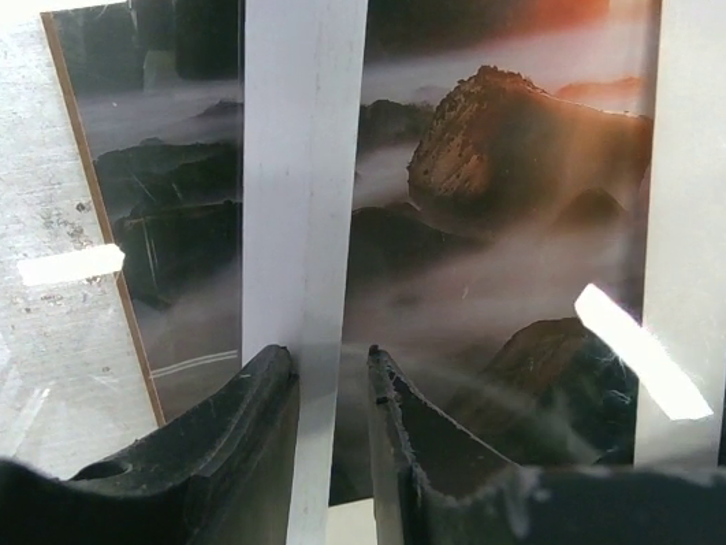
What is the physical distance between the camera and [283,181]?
159 millimetres

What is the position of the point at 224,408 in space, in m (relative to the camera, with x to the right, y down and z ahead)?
(-0.023, 0.023, 0.098)

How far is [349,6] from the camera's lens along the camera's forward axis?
0.480ft

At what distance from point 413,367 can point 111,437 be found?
9.5 cm

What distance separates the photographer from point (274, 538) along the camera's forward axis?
4.41 inches

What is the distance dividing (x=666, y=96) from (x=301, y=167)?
108 millimetres

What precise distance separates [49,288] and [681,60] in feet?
0.611

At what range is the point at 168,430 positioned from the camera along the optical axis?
9.0 centimetres

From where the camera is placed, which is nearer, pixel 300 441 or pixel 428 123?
pixel 428 123

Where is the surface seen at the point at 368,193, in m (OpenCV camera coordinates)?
(0.001, -0.022, 0.165)

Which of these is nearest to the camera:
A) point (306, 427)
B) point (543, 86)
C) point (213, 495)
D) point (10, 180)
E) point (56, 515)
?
point (56, 515)

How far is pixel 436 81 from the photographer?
158mm

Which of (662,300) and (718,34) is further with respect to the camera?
(662,300)

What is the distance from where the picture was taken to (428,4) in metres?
0.150

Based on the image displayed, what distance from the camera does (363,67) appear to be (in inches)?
6.00

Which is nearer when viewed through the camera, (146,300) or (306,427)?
(146,300)

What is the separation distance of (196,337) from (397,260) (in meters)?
0.062

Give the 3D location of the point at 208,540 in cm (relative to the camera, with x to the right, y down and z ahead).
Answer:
(-1.7, 2.9, 6.3)

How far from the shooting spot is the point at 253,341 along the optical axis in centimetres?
17.4

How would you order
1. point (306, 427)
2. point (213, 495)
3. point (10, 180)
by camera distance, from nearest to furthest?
point (213, 495) < point (10, 180) < point (306, 427)

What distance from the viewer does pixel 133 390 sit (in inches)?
6.72

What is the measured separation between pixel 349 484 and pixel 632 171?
137mm

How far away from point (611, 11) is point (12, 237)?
0.551 feet
